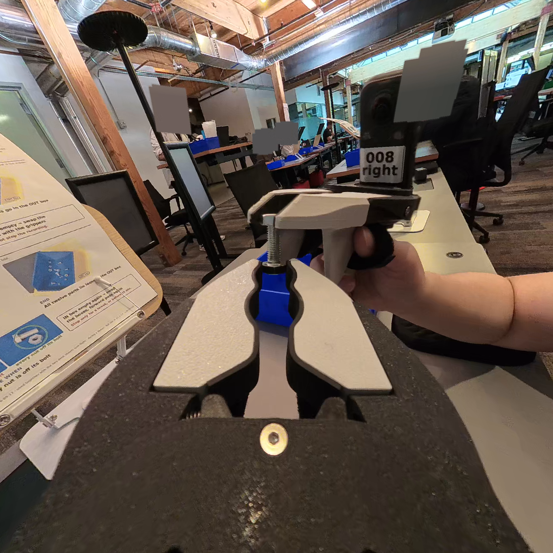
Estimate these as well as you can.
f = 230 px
Question: Find the distance between point (496, 206) and the camera. Measure in centimeters.
Answer: 235cm

Question: How far away does point (428, 174) sit from the point where this was shot? Measure in centimeters.
Answer: 145cm

Question: Is the distance from the camera to point (509, 257) smaller than the distance from the camera to point (356, 318)? (yes/no)
Answer: no

